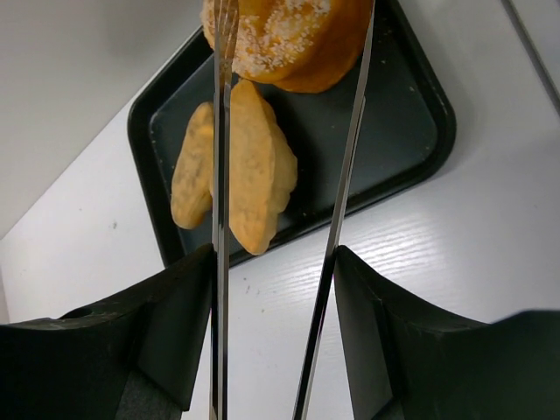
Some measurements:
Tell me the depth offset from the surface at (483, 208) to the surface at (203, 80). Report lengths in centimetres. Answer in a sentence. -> From the viewpoint, the surface at (203, 80) is farther than the surface at (483, 208) by approximately 15.7 cm.
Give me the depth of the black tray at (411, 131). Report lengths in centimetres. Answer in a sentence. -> Looking through the camera, the black tray at (411, 131) is about 25.9 cm away.
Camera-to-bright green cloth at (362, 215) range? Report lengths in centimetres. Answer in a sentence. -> I don't see the bright green cloth anywhere in the frame.
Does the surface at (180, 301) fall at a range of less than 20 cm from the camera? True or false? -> True
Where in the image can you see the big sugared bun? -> (290, 35)
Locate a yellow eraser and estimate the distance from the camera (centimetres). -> I can't tell, because I don't see any yellow eraser.
